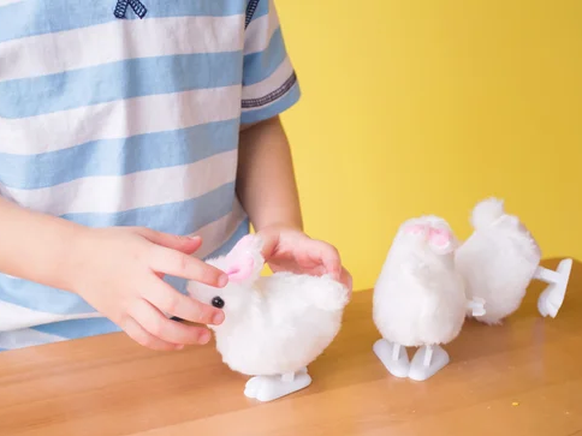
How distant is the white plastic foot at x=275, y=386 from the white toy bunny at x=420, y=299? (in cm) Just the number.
10.8
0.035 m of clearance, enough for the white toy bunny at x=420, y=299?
No.
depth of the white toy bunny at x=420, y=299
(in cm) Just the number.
72.0
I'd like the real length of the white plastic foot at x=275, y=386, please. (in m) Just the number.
0.044
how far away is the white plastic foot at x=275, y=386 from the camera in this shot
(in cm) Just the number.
71.0
